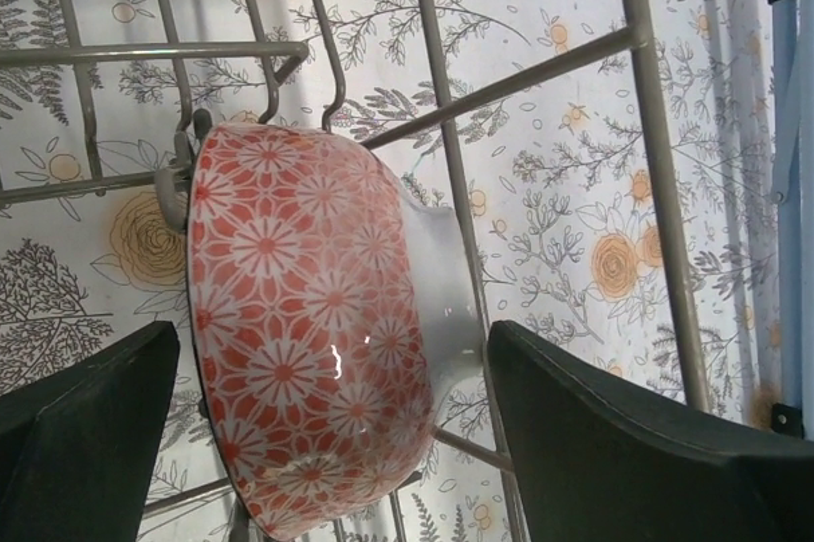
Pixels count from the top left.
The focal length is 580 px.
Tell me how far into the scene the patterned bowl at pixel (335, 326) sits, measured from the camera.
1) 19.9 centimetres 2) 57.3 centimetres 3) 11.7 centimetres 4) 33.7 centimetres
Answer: 3)
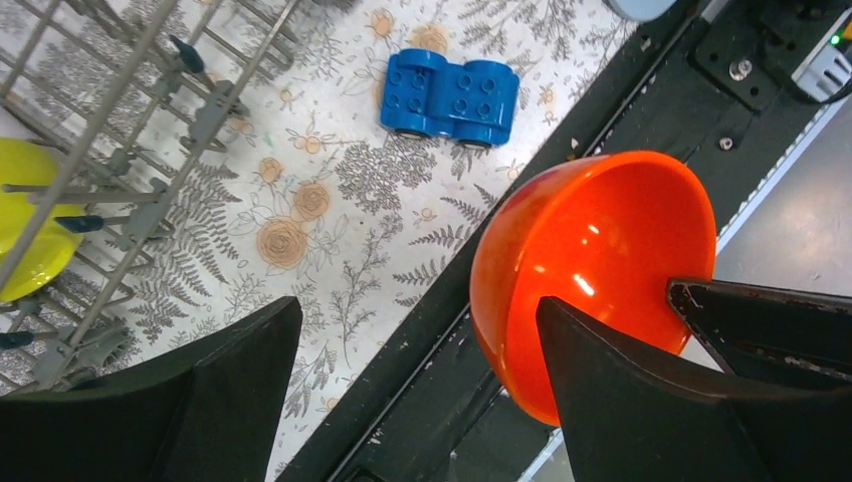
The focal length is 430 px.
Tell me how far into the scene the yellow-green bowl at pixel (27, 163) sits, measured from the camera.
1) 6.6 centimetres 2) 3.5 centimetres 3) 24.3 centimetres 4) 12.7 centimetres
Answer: 3)
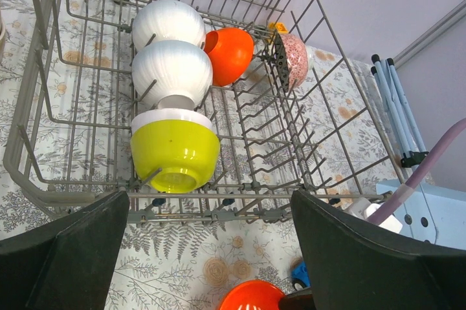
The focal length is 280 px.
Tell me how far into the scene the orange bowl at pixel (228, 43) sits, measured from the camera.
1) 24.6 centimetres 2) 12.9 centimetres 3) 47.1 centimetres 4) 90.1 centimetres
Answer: 3)
